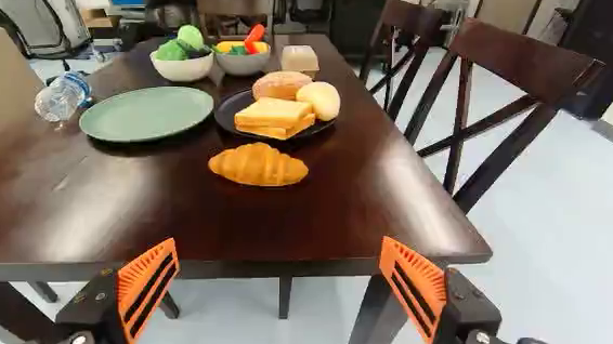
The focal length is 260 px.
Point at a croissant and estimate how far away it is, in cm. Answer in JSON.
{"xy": [252, 164], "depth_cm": 35.1}
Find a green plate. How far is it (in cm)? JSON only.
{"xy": [146, 114], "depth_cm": 52.9}
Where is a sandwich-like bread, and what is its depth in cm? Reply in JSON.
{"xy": [282, 86], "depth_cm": 55.1}
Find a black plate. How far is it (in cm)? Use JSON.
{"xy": [238, 102], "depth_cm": 58.0}
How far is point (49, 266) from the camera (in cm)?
27.4
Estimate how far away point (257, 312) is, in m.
0.899
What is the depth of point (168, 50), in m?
0.655
